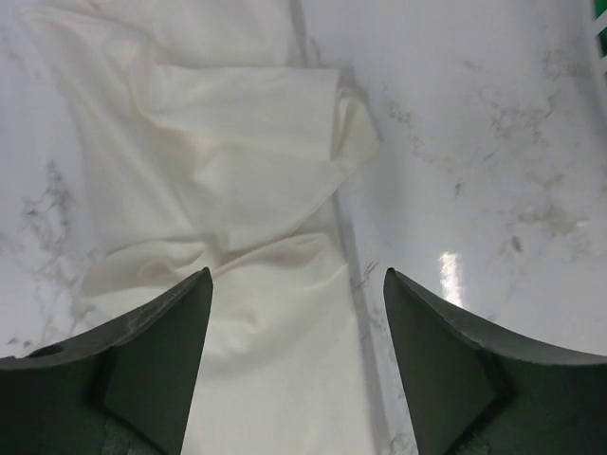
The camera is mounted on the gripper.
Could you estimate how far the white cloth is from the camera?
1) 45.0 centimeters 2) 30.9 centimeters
2)
